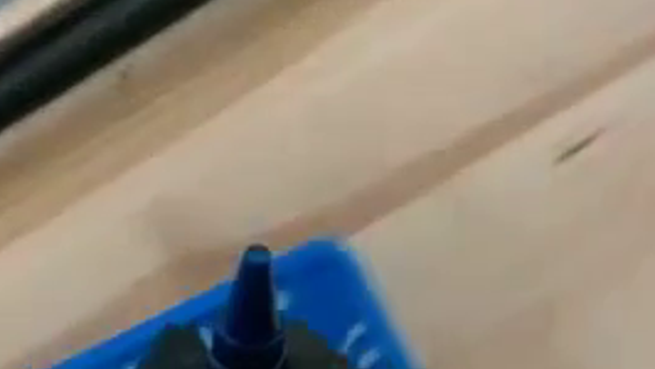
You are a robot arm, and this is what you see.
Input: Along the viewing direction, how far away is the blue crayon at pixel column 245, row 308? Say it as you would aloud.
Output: Nine centimetres.
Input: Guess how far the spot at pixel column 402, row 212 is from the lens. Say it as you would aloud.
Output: Twenty-five centimetres.
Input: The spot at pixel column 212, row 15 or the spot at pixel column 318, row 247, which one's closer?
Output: The spot at pixel column 318, row 247.
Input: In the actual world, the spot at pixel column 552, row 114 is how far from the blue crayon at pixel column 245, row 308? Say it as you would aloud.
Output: Nineteen centimetres.
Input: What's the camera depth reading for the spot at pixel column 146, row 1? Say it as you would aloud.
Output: Twenty-six centimetres.
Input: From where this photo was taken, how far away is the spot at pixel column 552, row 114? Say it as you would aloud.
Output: Twenty-six centimetres.
